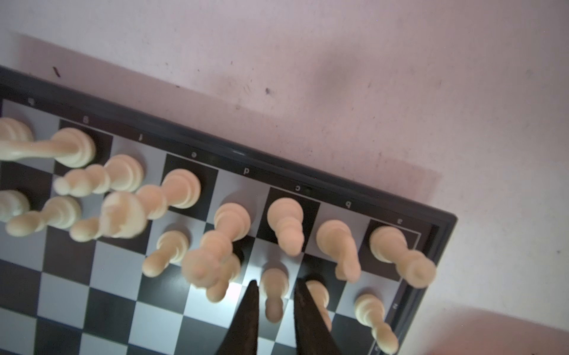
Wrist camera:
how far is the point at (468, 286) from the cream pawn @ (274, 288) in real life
Approximately 13.4 centimeters

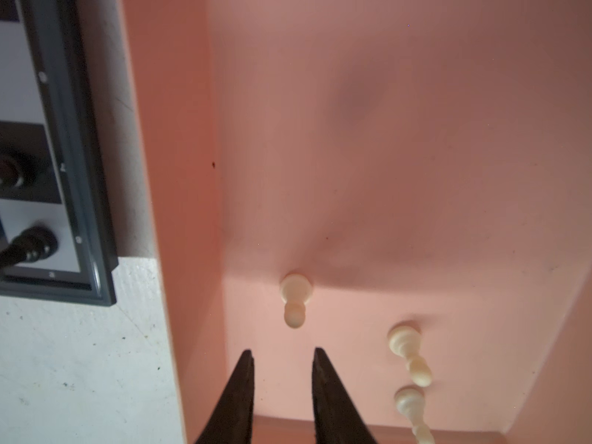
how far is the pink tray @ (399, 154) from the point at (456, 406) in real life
Approximately 14.3 centimeters

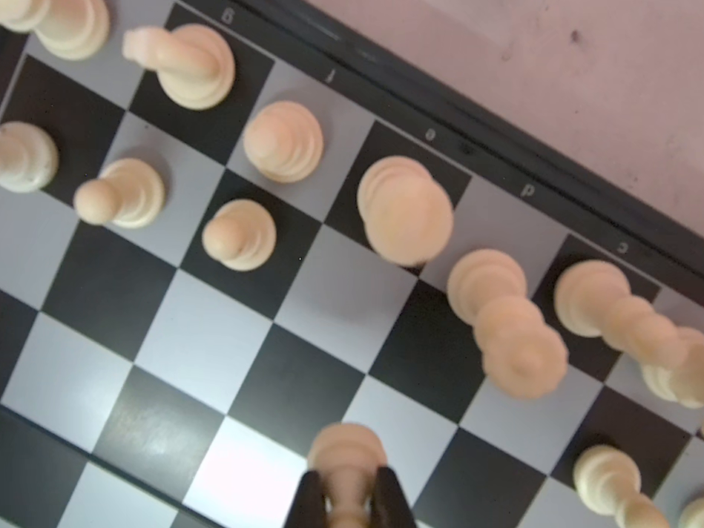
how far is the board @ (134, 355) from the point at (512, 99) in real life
Approximately 12.1 centimeters

